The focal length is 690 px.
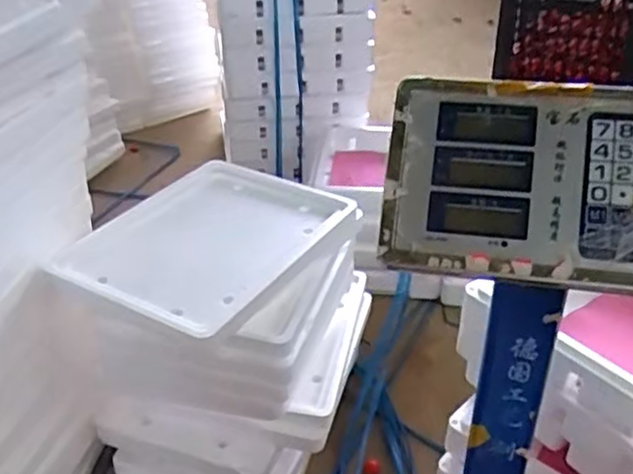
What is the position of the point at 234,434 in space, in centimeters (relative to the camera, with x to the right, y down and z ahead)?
(-11.4, 27.5, 94.7)

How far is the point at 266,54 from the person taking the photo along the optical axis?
1631 millimetres

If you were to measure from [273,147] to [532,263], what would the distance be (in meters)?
1.367

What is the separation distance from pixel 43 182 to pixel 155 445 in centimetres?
40.9

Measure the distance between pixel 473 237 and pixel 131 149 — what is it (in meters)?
1.843

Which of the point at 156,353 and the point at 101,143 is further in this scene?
the point at 101,143

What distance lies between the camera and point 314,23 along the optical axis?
160.1 centimetres

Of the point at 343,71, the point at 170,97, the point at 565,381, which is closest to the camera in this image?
the point at 565,381

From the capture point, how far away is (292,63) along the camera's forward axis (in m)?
1.653

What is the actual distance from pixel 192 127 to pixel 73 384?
1.607m

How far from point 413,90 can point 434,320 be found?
3.181 ft

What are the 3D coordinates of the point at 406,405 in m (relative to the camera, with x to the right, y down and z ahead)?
(0.169, 0.316, 1.278)

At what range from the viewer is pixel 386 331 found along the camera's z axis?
1347 mm

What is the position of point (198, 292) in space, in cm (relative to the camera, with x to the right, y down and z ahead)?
(-14.4, 6.8, 83.6)

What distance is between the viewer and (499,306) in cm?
58.1

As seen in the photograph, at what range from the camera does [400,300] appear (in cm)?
139.2

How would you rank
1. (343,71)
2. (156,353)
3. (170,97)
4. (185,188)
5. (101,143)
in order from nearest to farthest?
(156,353) → (185,188) → (343,71) → (101,143) → (170,97)

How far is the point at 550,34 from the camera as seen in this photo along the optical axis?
1.849m

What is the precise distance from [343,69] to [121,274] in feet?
3.239

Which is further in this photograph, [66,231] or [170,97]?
[170,97]

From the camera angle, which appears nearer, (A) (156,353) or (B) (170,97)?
(A) (156,353)

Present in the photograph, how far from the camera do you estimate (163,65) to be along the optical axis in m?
2.365

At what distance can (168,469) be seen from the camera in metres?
1.002
